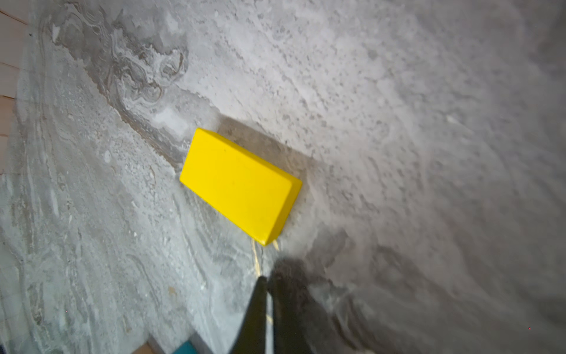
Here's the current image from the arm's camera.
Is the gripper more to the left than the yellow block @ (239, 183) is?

No.

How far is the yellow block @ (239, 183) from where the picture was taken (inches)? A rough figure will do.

About 4 in.

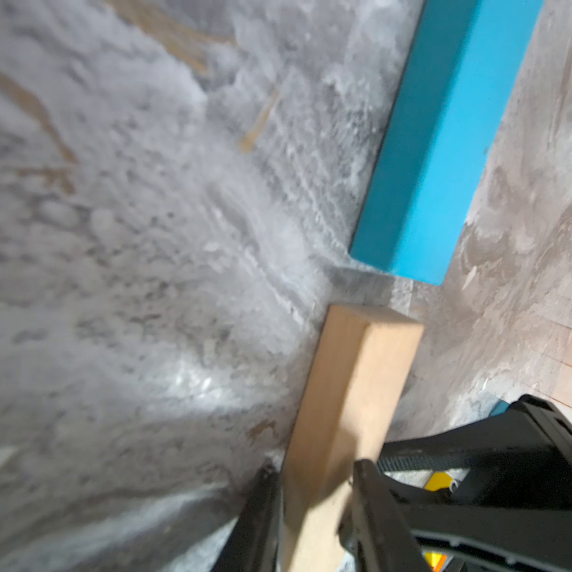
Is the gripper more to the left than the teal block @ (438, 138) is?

Yes.

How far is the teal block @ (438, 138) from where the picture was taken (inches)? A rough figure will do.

About 3 in.

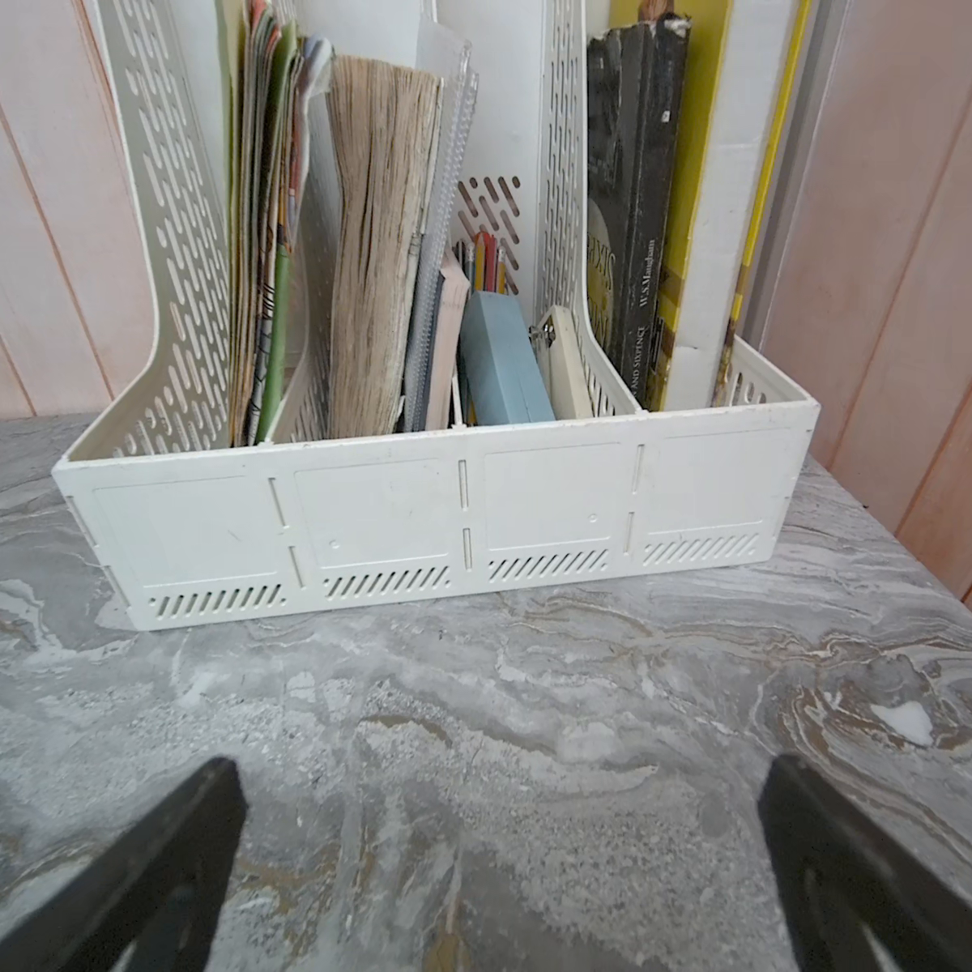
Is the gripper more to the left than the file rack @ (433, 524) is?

No.

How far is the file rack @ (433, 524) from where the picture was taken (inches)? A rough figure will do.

About 10 in.

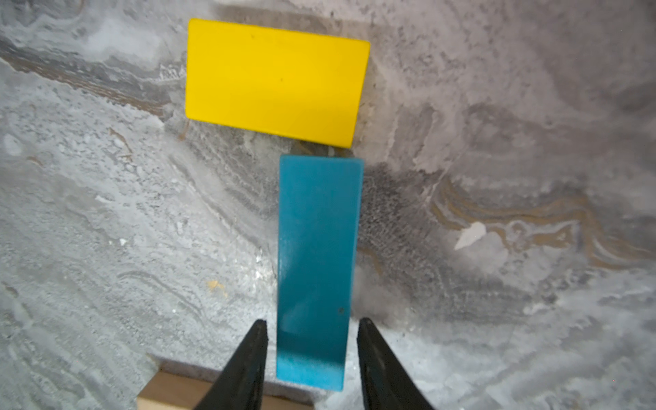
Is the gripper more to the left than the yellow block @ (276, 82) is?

No.

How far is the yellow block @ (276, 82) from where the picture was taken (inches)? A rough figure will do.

About 3 in.

